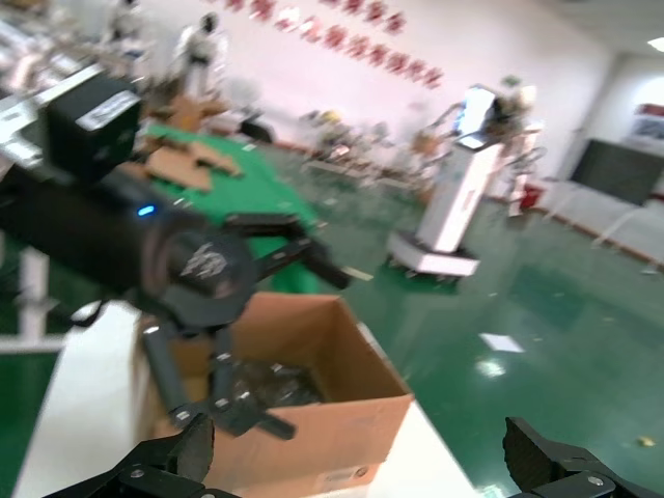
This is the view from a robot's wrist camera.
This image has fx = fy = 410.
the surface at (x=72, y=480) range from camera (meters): 0.466
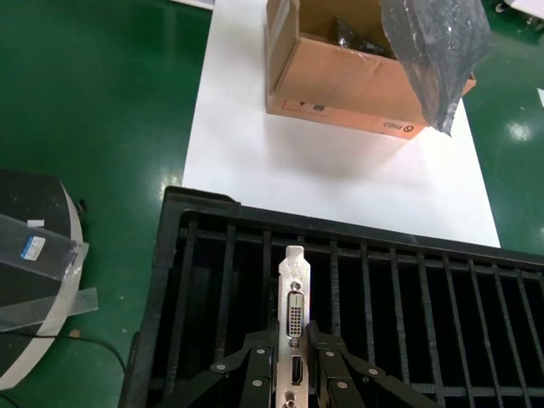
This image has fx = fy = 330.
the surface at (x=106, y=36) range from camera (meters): 1.429
